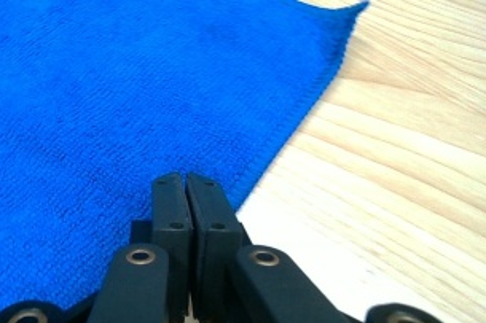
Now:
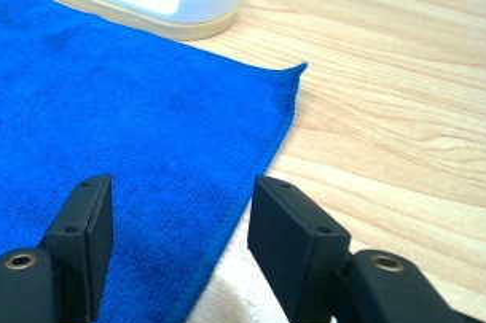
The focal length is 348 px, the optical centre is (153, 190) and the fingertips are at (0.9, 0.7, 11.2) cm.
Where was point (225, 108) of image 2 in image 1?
[262, 48]
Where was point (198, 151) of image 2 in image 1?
[225, 94]
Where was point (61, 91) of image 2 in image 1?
[78, 9]
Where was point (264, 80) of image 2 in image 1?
[313, 20]
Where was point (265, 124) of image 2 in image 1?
[306, 71]
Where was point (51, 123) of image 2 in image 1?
[64, 44]
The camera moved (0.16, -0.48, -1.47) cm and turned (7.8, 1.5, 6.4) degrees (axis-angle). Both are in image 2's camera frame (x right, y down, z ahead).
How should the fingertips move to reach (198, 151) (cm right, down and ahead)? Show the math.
In image 1: (225, 94)
Lens distortion: small, but the parallax is too slight for a reliable depth
Depth by eye ~ 15.9 cm
Right of the camera = (x - centre x) * depth / focal length = (198 - 153) * 15.9 / 348 = 2.1 cm
Down from the camera = (y - centre y) * depth / focal length = (151 - 190) * 15.9 / 348 = -1.8 cm
Offset = (right, down, depth) - fingertips = (2.1, -1.8, 15.9) - (0.9, 0.7, 11.2) = (1.2, -2.5, 4.7) cm
Is that point where the fingertips would close? no
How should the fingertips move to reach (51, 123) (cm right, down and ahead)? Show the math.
In image 1: (64, 44)
Lens distortion: small
Without the rotation = (64, 44) rotated by (-7.8, -1.5, -6.4) degrees = (46, 107)
Shift in y = 107 - 123 = -16 px
Pixels from centre = 107 - 190 = -83 px
Depth = (focal length * move down - pixels from centre * move ahead) / shift = (348 * (-0.48) - (-83) * (-1.47)) / (-16) = (-167.04 - 122.01) / (-16) = -289.05 / (-16) = 18.1 cm
Right of the camera = (x - centre x) * depth / focal length = (51 - 153) * 18.1 / 348 = -5.3 cm
Down from the camera = (y - centre y) * depth / focal length = (123 - 190) * 18.1 / 348 = -3.5 cm
Offset = (right, down, depth) - fingertips = (-5.3, -3.5, 18.1) - (0.9, 0.7, 11.2) = (-6.2, -4.2, 6.9) cm
Is that point where the fingertips would close? no
